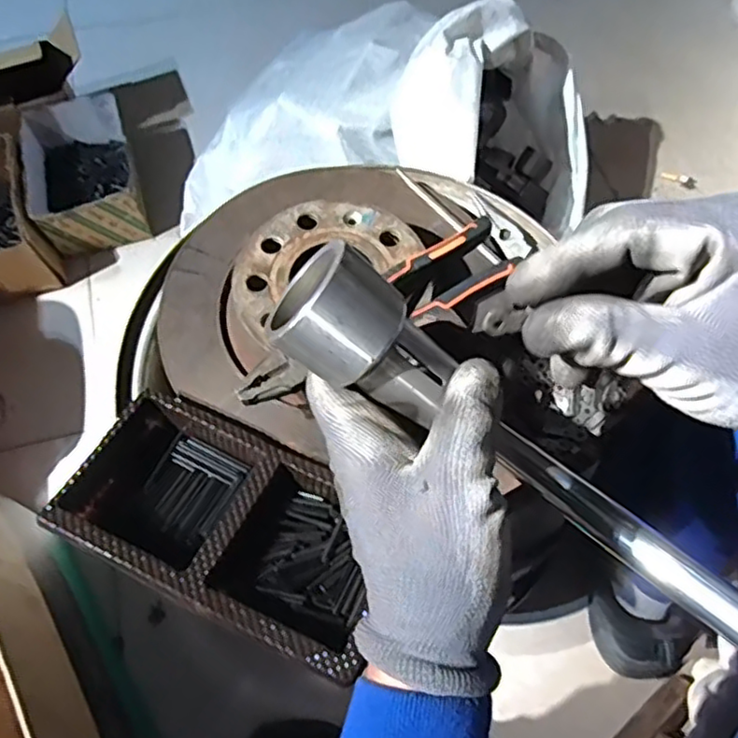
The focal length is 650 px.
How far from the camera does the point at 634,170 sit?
1038 mm

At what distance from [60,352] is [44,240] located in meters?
0.149

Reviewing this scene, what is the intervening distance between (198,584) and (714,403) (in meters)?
0.301

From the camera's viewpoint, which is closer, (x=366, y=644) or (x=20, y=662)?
(x=366, y=644)

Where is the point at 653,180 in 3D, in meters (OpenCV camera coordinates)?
(0.444, -0.292, 1.023)

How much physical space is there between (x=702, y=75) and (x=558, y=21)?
0.869 feet

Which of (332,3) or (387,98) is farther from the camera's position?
(332,3)

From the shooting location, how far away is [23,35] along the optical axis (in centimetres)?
115.1

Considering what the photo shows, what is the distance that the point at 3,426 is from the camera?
832mm

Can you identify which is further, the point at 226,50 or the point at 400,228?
the point at 226,50

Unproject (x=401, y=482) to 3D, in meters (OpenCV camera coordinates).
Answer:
(0.012, 0.042, 0.236)

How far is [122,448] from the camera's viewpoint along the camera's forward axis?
464 millimetres

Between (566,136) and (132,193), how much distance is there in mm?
599

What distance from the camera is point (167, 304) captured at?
0.515 metres

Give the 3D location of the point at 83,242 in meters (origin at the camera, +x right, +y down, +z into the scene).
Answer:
(-0.400, -0.176, 0.929)

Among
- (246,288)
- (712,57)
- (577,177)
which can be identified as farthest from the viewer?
(712,57)

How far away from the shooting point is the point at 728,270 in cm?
21.9

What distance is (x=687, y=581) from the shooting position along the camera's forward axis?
0.268m

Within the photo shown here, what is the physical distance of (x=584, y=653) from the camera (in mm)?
700

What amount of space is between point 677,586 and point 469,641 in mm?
101

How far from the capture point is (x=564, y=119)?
88.1 cm

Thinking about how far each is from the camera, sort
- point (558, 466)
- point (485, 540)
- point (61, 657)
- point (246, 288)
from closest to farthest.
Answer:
1. point (485, 540)
2. point (558, 466)
3. point (246, 288)
4. point (61, 657)

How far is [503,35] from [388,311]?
2.140 ft
